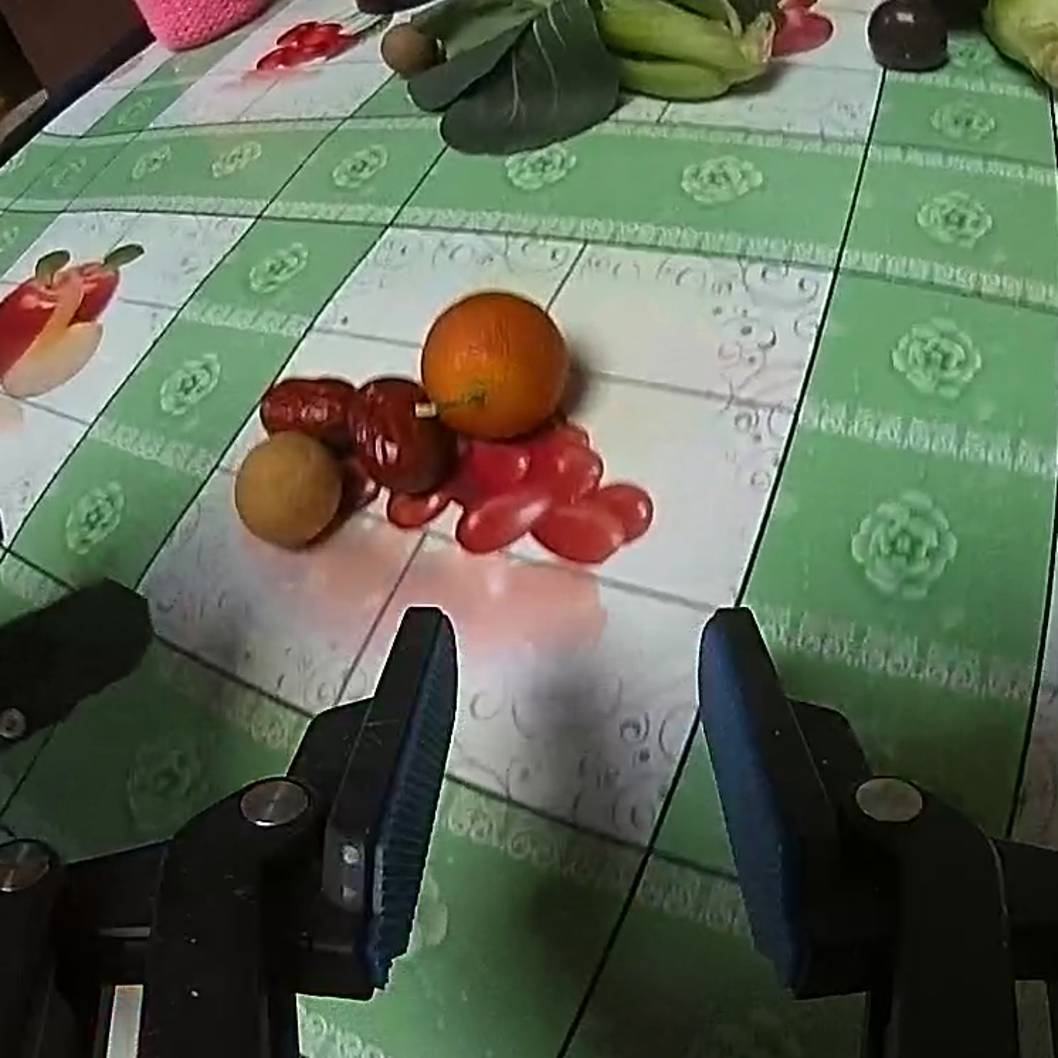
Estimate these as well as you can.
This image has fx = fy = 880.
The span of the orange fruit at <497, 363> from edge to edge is 3.2 centimeters.
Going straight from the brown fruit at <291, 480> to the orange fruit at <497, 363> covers 5.1 centimeters.
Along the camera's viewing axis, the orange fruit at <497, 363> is 17.9 centimeters out.
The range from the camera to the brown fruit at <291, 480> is 18.0 centimeters.
